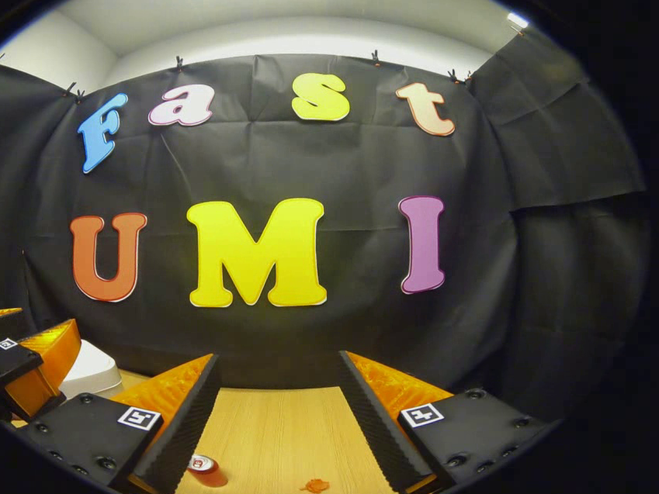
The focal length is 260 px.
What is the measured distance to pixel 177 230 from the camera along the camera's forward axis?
561mm

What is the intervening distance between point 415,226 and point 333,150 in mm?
337

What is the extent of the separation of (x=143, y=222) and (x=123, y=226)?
0.073 metres

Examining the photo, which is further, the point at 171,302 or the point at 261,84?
the point at 261,84

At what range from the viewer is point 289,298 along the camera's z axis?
2.017ft

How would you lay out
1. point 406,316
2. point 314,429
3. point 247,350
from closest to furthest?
1. point 314,429
2. point 247,350
3. point 406,316

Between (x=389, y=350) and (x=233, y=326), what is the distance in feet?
1.549

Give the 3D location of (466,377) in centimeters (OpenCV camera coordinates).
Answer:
(57.5, 55.9, 73.4)

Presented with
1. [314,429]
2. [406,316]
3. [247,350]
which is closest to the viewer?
[314,429]

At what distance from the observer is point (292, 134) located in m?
0.649

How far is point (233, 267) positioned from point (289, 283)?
0.150 meters

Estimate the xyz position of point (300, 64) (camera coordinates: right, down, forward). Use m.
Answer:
(-0.059, -0.764, 0.680)

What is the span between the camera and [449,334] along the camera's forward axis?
2.372 ft

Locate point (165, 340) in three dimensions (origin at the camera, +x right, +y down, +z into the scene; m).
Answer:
(-0.444, 0.308, 0.541)

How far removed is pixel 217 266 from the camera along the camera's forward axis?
584mm

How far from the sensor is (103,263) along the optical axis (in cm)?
49.6

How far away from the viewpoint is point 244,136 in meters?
0.620

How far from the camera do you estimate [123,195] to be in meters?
0.515

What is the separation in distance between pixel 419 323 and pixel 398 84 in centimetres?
97.7

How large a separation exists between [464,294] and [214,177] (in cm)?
85.9

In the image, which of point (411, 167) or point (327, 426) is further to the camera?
point (411, 167)

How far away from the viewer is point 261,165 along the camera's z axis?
2.035 ft

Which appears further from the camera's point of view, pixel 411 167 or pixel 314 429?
pixel 411 167
